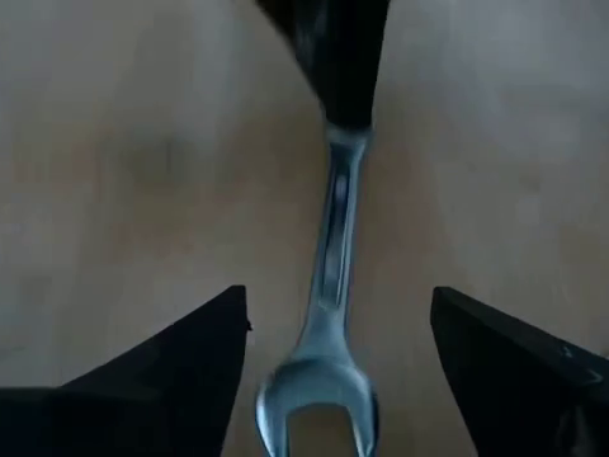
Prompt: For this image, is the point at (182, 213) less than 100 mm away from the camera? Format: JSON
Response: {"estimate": false}

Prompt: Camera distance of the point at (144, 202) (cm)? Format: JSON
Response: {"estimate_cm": 14.7}

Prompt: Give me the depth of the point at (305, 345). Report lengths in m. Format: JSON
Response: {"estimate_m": 0.122}

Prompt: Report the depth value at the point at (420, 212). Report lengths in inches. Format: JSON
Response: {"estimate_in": 6.1}

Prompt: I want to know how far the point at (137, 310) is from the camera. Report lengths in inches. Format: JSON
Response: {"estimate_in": 5.0}

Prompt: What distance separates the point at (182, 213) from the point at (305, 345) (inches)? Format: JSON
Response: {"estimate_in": 2.5}

